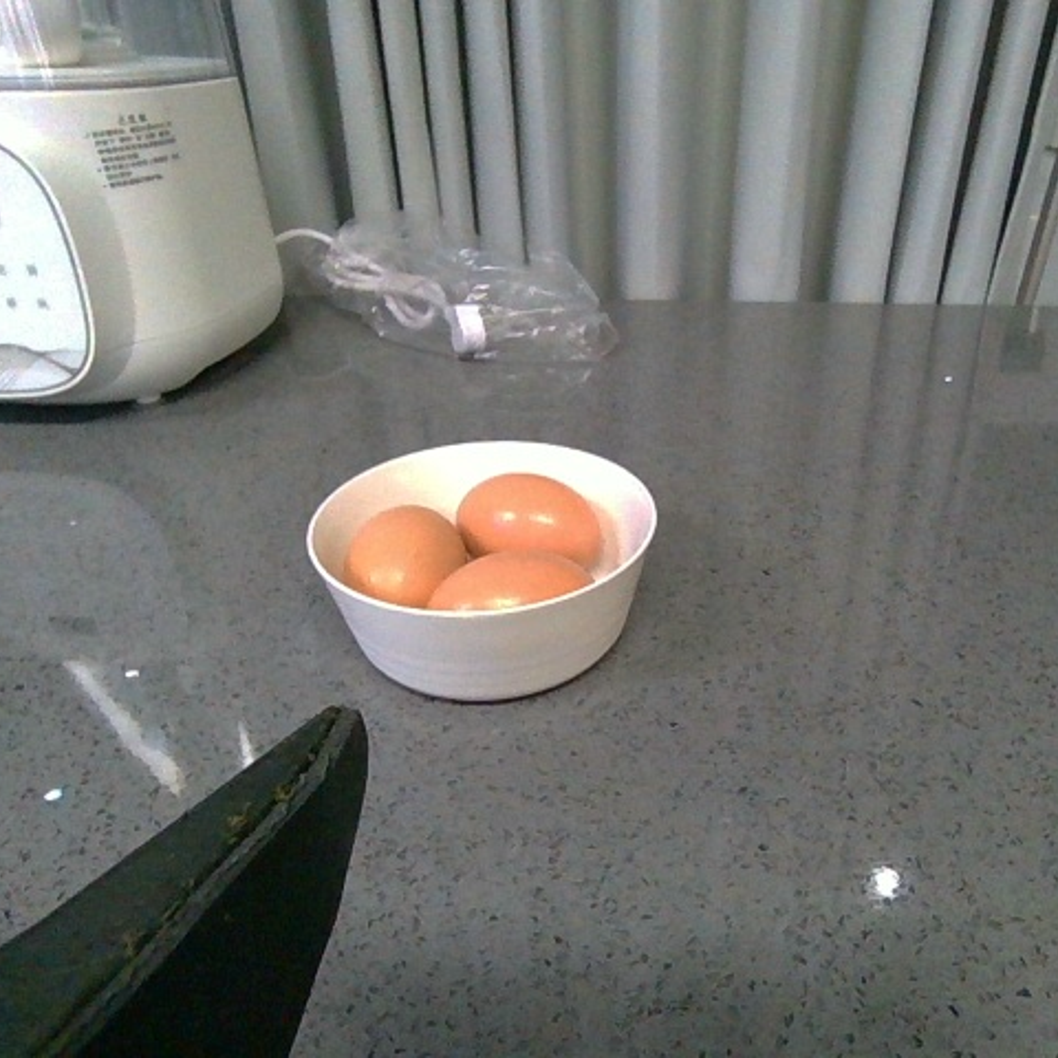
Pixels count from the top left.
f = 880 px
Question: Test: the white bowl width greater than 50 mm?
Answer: yes

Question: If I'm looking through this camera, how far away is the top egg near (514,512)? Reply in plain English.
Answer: Around 327 mm.

